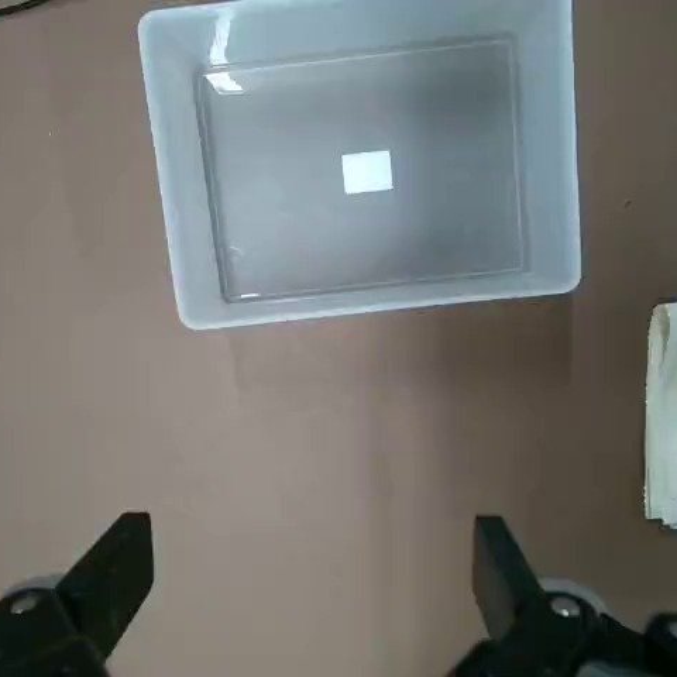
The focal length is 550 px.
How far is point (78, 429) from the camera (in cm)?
56.5
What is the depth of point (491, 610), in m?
0.12
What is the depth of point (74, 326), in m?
0.55
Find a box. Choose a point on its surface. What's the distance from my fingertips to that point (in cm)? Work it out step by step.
Where the fingertips would meet: at (316, 523), depth: about 15.6 cm
Box: at (371, 299), depth: about 47.2 cm
Forward = object depth - fingertip depth = 47.2 - 15.6 = 31.6 cm
Right of the fingertips: about 3.1 cm
Down from the fingertips: about -9.1 cm
Straight-line distance = sqrt(forward^2 + right^2 + down^2) = sqrt(31.6^2 + 3.1^2 + (-9.1)^2) = 33.0 cm
